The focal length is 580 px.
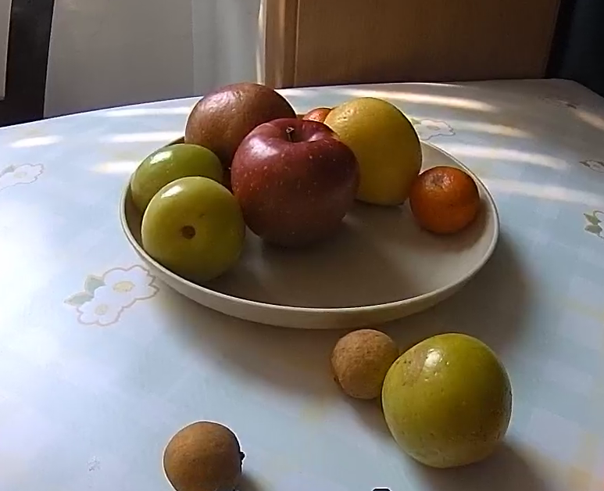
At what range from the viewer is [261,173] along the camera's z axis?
25.9 cm

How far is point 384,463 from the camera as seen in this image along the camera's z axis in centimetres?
20.3

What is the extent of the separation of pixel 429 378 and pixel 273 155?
124 millimetres

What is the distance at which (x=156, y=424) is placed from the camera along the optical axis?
0.212 meters

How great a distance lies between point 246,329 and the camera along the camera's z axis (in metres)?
0.257

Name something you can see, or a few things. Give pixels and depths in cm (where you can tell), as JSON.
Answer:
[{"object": "beige plate", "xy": [351, 295]}, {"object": "small mandarin", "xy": [444, 199], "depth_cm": 30.3}, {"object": "red apple", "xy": [294, 182], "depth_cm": 25.7}, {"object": "large green fruit", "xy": [446, 401], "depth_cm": 17.9}]

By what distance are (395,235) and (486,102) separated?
265 millimetres

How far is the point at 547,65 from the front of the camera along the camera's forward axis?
0.640 m

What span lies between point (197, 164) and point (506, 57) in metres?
0.460

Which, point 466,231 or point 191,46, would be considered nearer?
point 466,231

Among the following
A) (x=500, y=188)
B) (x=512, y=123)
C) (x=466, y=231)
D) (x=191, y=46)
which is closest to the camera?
(x=466, y=231)

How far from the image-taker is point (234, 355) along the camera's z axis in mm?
244

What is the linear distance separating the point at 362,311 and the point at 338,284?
50 mm

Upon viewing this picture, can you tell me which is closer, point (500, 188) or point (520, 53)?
point (500, 188)

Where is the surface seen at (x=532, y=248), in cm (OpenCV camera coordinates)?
(13.3, -0.2, 32.3)

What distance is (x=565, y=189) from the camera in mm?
387

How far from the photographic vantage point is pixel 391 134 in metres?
0.309

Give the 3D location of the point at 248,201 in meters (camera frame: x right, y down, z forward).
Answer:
(-0.024, -0.020, 0.265)
